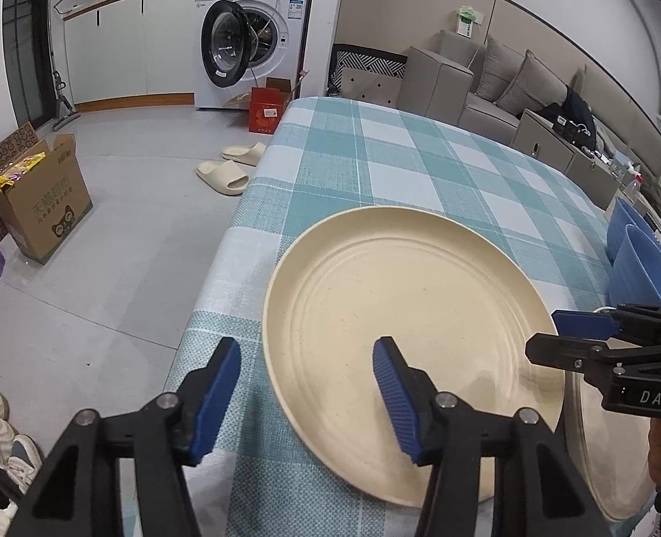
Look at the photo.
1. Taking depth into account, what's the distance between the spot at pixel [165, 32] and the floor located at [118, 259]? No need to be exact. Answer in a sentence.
The direct distance between the spot at pixel [165, 32] and the floor located at [118, 259] works out to 147 centimeters.
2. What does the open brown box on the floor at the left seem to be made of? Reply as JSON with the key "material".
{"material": "cardboard"}
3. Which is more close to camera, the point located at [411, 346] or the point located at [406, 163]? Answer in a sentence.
In the comparison between the point located at [411, 346] and the point located at [406, 163], the closer to the camera is the point located at [411, 346].
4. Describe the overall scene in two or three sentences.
A black gripper with blue pads reaches over a table in a home, where a round cream plate rests on a checked cloth. Beyond the table are a grey sofa with cushions and a white front-loading washing machine with its door open. A cardboard box and a pair of slippers are on the pale floor.
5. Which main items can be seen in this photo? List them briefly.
Plate, tablecloth, gripper, washing machine, sofa, cushions, slippers, boxes
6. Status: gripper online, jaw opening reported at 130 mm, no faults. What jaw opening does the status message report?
The status message reports a jaw opening of 130 mm.
